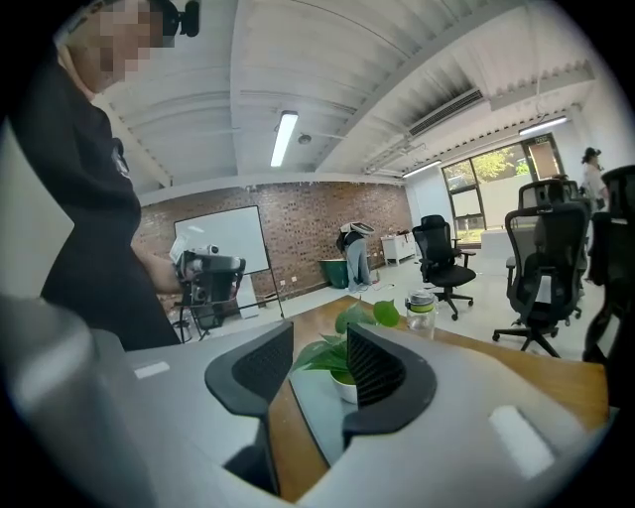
**Question:** Of point column 363, row 159 and point column 252, row 266, which is a longer way from the camera? Answer in a sentence.
**Answer:** Point column 363, row 159 is further away.

**Question:** From the camera's point of view, is point column 348, row 164 or point column 256, row 279 farther away? Answer in a sentence.
**Answer:** It would be point column 348, row 164.

**Question:** Compute the depth of point column 291, row 305 in camera coordinates. Answer in a sentence.
**Answer:** That's 271 centimetres.

**Question:** Would you say point column 356, row 177 lies more than 200 centimetres from where the camera is? (yes/no)
**Answer:** Yes

**Question:** Are the camera and point column 396, row 230 more than 200 centimetres apart? (yes/no)
**Answer:** Yes

**Question:** How far is point column 291, row 305 to point column 252, row 266? Tell me briefly.
**Answer:** Best guess: 120 centimetres.

**Question:** Please determine how far apart point column 356, row 177 and point column 396, row 230 are. Tell me briefly.
**Answer:** ~210 centimetres

